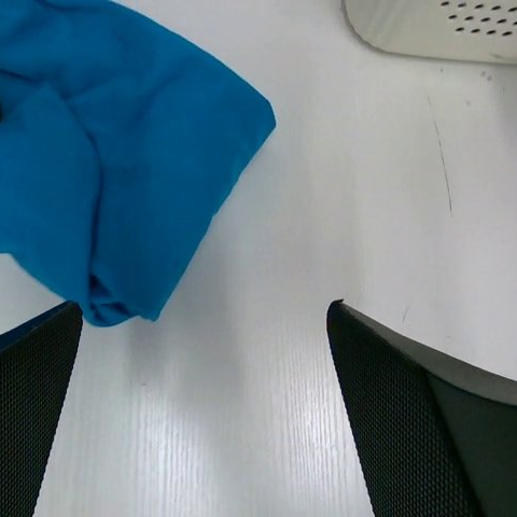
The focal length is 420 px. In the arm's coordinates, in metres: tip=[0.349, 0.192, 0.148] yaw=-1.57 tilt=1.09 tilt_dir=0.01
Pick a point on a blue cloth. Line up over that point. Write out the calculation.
Blue cloth: pixel (128, 135)
Spot straight below the gripper: (214, 326)
Gap right in the image ≈ -0.050 m
Gap up in the image ≈ 0.114 m
Image right, in the arm's axes = (cos(yaw), sin(yaw)) = (cos(-1.57), sin(-1.57)) = (0.001, -1.000)
Image up, in the arm's axes = (-sin(yaw), cos(yaw)) = (1.000, 0.001)
Move = gap right × image right + gap up × image up = -0.050 × (0.001, -1.000) + 0.114 × (1.000, 0.001) = (0.114, 0.050) m
New position = tip + move = (0.349, 0.192) + (0.114, 0.050) = (0.463, 0.242) m
Distance to move = √(0.114² + 0.050²) = 0.124 m
Lined up before the move (within 0.02 m)? 0.124 ≥ 0.02, so no
